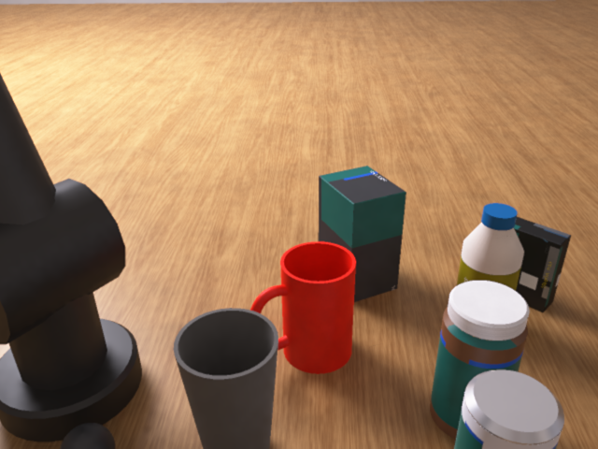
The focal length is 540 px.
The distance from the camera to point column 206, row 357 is 413 millimetres.
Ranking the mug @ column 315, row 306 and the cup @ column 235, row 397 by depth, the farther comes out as the mug.
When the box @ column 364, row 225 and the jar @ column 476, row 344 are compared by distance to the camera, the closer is the jar.
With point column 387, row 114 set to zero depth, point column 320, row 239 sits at -534 millimetres.
